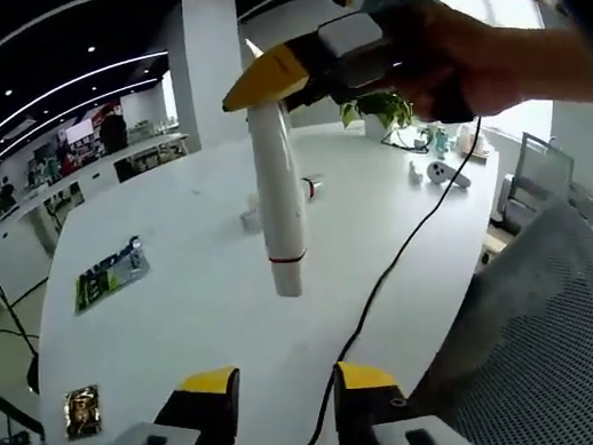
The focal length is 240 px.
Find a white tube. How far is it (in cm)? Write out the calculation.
Location: (277, 180)
Endpoints: (259, 202), (301, 197)
Apparent size = sqrt((301 - 259)^2 + (202 - 197)^2) = 42 px
Actual size ≈ 2.8 cm
Distance from the camera = focal length * actual size / apparent size = 240 * 2.8 / 42 = 16.0 cm
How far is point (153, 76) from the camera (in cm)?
400.8
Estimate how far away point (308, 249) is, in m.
0.351
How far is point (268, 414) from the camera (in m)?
0.174
